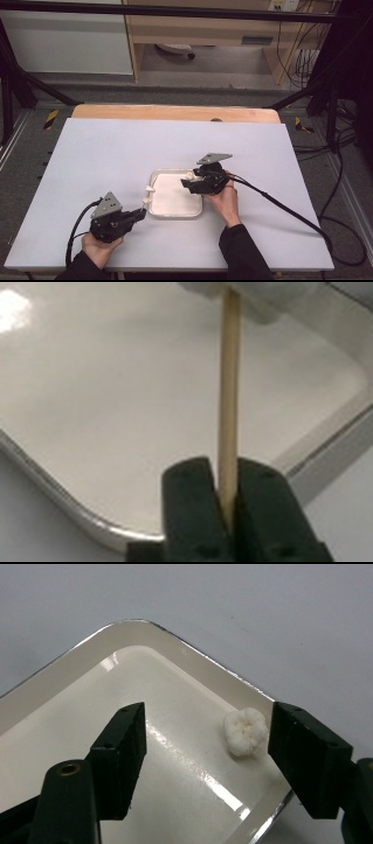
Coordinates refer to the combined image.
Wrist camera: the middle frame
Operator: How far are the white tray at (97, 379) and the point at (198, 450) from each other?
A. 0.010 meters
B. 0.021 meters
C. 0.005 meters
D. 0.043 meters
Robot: D
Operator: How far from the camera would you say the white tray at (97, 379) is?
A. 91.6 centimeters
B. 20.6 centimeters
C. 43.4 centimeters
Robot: B
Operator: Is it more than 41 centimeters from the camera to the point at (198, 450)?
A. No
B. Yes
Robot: A
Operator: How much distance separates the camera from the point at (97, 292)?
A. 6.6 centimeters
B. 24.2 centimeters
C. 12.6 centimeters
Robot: B
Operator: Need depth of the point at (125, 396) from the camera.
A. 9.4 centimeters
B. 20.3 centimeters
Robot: B
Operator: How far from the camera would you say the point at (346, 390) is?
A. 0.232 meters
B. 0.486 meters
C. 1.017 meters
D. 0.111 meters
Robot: A
